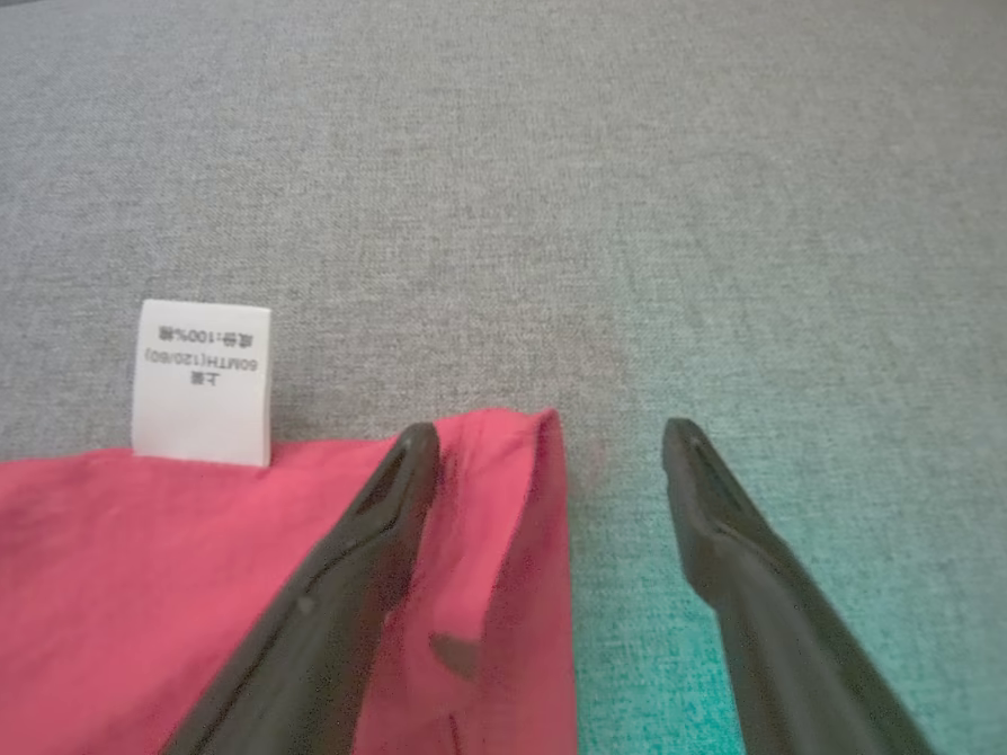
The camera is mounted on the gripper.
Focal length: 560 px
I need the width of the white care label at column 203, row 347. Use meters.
0.026 meters
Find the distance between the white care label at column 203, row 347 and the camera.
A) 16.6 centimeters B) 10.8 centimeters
B) 10.8 centimeters
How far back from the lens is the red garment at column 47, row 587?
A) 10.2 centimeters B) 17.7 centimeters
A) 10.2 centimeters
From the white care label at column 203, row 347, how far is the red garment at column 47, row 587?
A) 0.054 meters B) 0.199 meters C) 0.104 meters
A) 0.054 meters
